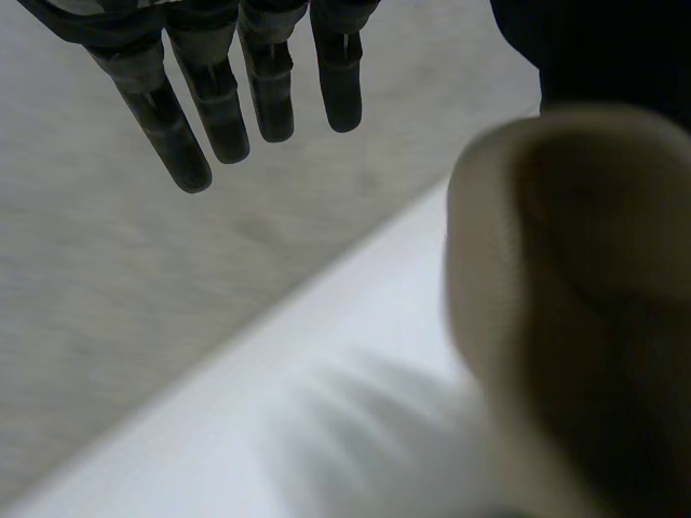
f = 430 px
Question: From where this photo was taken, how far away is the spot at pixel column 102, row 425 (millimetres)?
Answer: 477 millimetres

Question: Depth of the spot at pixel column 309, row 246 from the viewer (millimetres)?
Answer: 587 millimetres

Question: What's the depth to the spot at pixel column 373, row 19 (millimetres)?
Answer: 628 millimetres

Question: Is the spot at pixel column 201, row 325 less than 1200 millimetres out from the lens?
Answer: yes

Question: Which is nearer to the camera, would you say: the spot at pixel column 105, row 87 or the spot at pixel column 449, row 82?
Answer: the spot at pixel column 105, row 87

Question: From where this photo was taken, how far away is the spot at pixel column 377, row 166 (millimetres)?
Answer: 633 millimetres

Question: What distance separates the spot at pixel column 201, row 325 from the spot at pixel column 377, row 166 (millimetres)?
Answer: 334 millimetres

